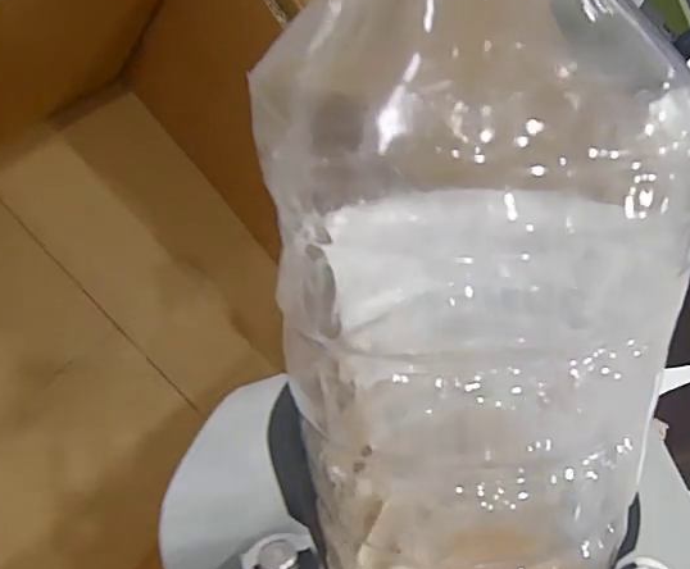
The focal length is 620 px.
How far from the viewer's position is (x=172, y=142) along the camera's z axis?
454 mm

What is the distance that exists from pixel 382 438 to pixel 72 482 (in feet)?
1.107

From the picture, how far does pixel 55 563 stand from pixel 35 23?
0.268 metres

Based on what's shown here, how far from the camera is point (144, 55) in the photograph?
418mm

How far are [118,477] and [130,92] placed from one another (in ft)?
0.788

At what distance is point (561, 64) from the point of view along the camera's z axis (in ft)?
0.253

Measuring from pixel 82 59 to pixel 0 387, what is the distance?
17.8 cm

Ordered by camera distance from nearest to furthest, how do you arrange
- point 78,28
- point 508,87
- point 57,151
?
point 508,87, point 78,28, point 57,151

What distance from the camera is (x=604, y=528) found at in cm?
9.0

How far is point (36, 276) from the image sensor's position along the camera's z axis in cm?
39.3

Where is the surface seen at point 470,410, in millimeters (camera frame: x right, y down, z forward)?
(17, 17, 83)

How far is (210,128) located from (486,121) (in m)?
0.366

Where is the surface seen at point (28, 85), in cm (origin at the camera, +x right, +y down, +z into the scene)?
(-15.2, -9.4, 35.6)

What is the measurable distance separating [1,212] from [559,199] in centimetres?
38.3

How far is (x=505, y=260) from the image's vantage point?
78 millimetres

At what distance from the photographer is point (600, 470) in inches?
3.40

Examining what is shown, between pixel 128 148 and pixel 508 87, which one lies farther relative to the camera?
pixel 128 148

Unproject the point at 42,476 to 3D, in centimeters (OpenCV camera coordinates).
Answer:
(-17.0, 10.7, 36.4)

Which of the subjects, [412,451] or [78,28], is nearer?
[412,451]

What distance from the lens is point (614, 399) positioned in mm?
84

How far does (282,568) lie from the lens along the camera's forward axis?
8.7 cm

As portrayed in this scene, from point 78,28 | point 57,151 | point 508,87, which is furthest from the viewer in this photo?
point 57,151

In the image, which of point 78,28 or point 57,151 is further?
point 57,151
